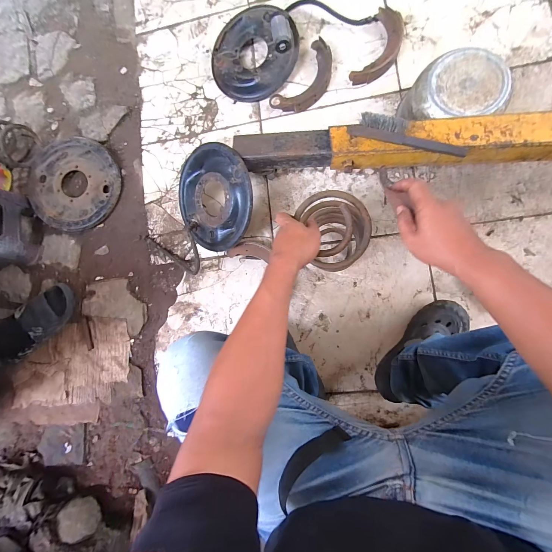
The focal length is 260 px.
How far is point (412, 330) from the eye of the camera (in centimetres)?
65.4

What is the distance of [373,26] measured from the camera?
0.750 m

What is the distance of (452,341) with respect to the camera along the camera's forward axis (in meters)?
0.473

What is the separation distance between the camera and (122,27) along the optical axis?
0.859 m

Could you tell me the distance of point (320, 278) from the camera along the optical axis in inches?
28.99

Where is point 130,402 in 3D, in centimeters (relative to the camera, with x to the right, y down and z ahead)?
(-42.5, 37.0, 75.3)

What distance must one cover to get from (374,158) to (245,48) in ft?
1.914

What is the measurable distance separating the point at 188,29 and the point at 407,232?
99.8 centimetres

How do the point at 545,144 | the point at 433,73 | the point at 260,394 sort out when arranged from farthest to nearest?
the point at 433,73, the point at 545,144, the point at 260,394

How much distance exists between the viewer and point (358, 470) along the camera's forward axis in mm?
337

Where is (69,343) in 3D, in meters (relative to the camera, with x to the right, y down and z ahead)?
(-0.645, 0.211, 0.798)

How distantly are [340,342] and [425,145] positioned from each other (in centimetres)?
49.5

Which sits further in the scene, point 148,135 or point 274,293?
point 148,135

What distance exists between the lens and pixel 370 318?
0.702 meters

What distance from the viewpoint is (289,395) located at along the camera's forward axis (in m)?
0.358

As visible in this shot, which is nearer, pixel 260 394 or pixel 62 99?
pixel 260 394

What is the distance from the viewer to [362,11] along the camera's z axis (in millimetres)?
753

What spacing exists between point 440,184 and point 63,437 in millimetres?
1297

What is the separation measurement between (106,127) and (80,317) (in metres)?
0.618

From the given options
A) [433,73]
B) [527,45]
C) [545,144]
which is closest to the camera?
[545,144]

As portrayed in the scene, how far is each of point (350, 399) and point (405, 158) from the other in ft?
1.966

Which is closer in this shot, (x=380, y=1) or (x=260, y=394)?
(x=260, y=394)

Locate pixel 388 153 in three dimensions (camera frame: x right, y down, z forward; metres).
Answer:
(0.244, -0.267, 0.574)
